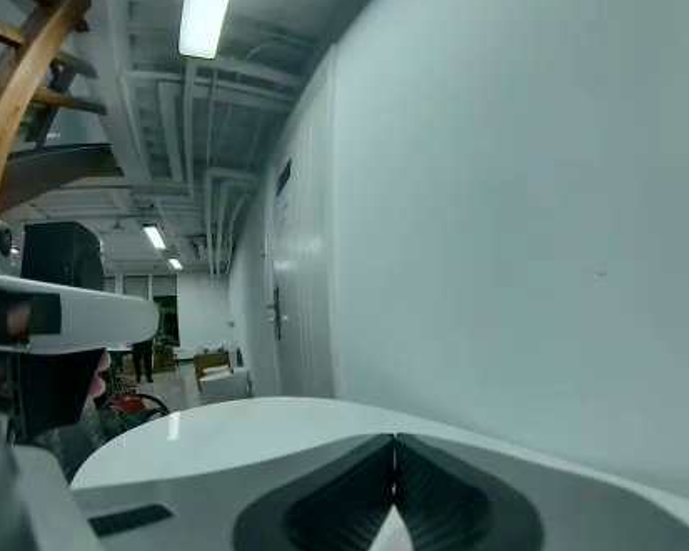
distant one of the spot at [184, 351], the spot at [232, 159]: The spot at [184, 351]
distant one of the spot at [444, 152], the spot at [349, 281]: The spot at [349, 281]
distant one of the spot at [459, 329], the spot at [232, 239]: The spot at [232, 239]
